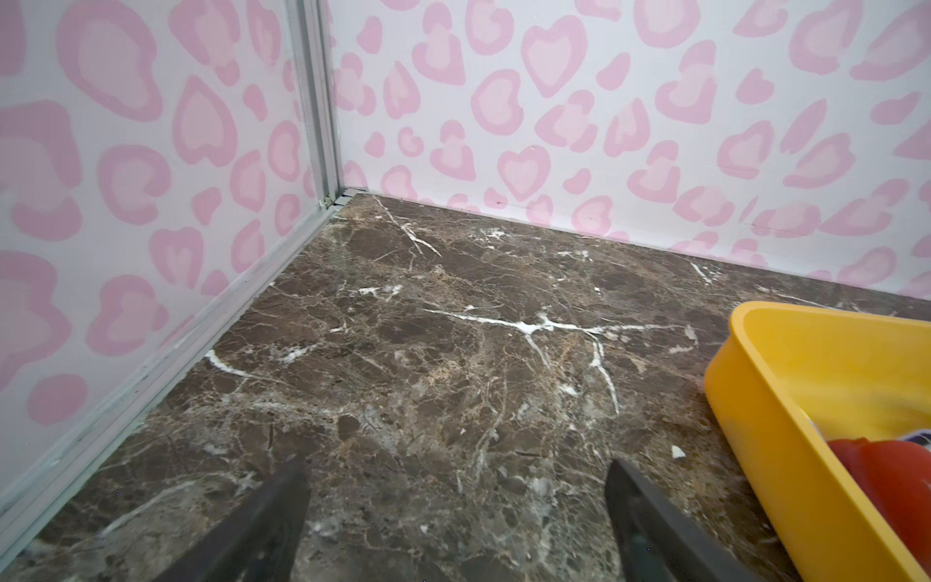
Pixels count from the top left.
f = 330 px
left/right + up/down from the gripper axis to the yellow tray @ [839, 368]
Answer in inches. It's 13.0 in right and 3.8 in down.
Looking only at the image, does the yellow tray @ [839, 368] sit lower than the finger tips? No.
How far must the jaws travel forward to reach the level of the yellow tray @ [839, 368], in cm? That'd be 15.8 cm.
